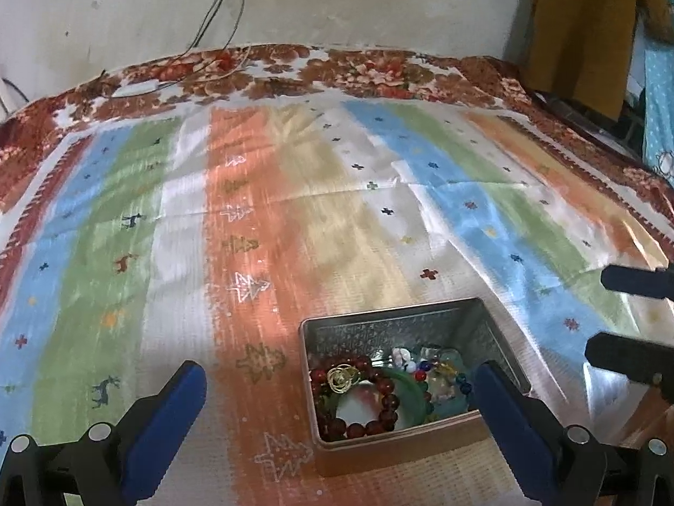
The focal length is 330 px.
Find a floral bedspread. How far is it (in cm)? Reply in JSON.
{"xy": [359, 73], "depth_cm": 88.3}
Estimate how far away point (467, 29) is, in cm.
100.5
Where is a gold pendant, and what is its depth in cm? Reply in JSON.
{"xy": [341, 376], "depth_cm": 24.7}
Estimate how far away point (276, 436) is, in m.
0.217
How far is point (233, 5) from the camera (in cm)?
76.0
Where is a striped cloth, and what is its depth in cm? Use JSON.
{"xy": [106, 252], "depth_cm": 32.8}
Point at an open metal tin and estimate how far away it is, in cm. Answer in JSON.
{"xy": [495, 332], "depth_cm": 22.0}
